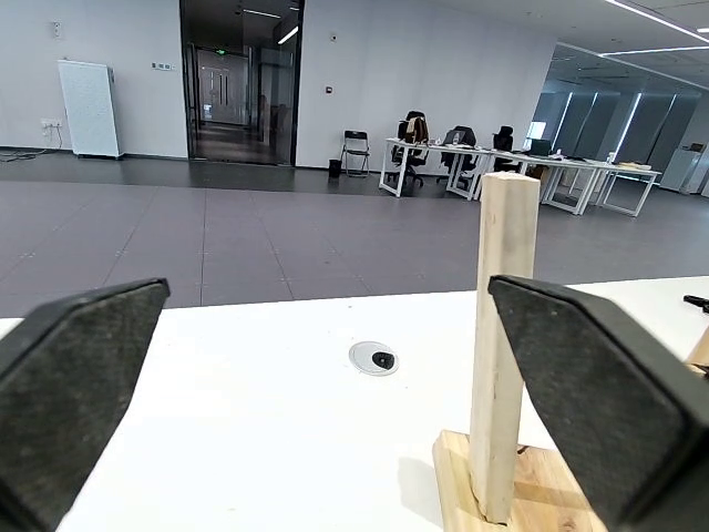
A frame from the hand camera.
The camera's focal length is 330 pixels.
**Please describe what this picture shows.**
The picture shows two dark gripper fingers over a white table with an upright wooden post on a wooden base, in a spacious office with desks and chairs in the background.

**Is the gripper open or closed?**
It is open.

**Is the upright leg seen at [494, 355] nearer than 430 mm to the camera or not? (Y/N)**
Y

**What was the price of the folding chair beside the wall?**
The price of the chair cannot be determined from the photo.

